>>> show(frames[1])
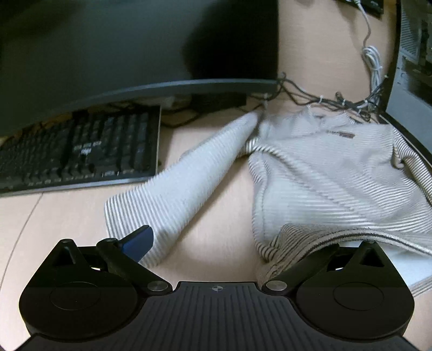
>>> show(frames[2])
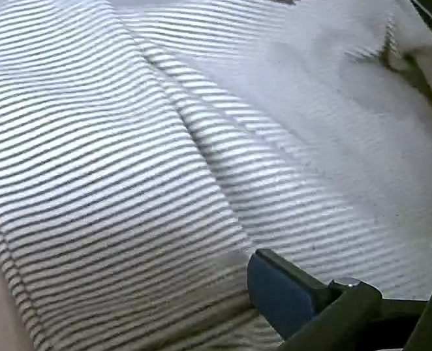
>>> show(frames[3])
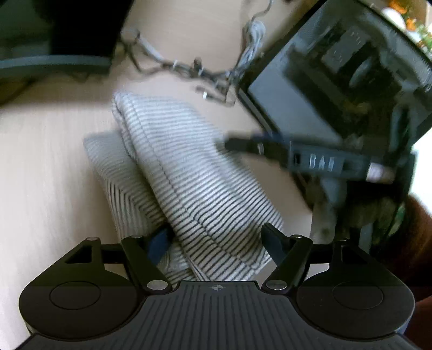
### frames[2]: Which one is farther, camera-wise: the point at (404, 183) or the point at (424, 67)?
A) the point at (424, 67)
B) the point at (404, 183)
A) the point at (424, 67)

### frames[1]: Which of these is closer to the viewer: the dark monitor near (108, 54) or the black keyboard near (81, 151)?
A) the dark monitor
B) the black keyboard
A) the dark monitor

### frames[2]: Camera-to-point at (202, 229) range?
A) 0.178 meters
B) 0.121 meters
A) 0.178 meters

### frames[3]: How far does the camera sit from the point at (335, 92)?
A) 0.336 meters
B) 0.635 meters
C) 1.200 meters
A) 0.336 meters

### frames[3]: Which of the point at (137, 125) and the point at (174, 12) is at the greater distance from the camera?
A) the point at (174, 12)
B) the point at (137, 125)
A) the point at (174, 12)

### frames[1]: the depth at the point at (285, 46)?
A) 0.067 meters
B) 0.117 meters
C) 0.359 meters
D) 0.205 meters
C) 0.359 meters

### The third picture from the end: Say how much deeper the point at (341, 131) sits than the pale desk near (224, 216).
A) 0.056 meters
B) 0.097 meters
A) 0.056 meters

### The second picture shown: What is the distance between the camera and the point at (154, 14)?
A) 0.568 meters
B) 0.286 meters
B) 0.286 meters

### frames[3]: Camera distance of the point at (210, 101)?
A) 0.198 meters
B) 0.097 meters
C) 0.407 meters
C) 0.407 meters

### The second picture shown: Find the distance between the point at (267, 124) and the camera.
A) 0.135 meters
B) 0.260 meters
B) 0.260 meters

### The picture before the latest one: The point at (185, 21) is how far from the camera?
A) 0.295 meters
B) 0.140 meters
A) 0.295 meters

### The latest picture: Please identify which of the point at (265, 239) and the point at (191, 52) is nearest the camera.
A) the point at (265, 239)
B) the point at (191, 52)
A) the point at (265, 239)

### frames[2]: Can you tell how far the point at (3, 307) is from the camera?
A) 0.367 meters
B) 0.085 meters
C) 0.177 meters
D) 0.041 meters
C) 0.177 meters

